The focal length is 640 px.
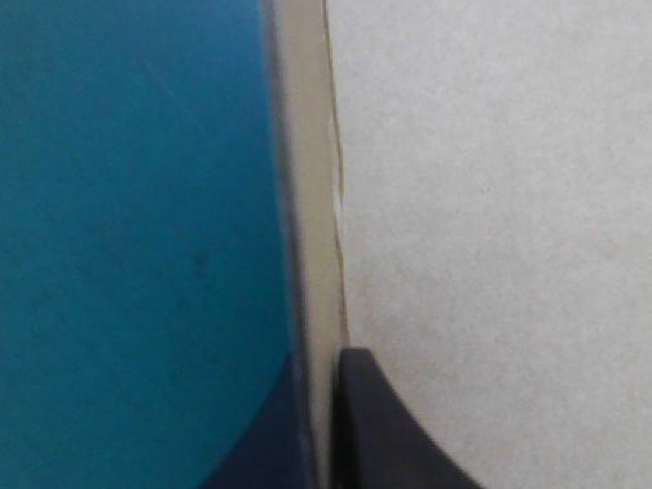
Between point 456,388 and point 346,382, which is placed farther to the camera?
point 456,388

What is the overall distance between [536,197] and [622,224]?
27 millimetres

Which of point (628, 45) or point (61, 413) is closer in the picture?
point (628, 45)

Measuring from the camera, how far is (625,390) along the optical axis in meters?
0.21

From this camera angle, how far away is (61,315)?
0.790 ft

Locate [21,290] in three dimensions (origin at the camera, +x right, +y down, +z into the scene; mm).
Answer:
(-114, 17, 242)

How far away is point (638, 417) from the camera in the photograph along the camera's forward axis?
0.708ft

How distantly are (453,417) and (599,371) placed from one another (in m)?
0.05

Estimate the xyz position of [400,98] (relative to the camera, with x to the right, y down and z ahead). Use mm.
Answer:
(23, -46, 201)

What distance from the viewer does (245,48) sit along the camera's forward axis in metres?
0.20

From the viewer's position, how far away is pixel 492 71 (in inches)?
7.68

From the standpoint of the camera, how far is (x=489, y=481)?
22.9 cm

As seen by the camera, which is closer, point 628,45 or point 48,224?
point 628,45

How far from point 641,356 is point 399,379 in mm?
79

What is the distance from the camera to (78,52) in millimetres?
211

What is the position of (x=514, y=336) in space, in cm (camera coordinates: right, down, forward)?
(6.3, 3.1, 21.5)

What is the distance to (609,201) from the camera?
0.655 feet

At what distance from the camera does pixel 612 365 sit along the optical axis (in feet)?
0.70

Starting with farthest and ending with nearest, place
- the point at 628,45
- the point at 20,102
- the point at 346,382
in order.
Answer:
the point at 20,102, the point at 628,45, the point at 346,382

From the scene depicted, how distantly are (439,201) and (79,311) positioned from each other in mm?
137

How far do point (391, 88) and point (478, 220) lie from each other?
0.05 meters

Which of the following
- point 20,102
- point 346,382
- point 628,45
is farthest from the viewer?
point 20,102
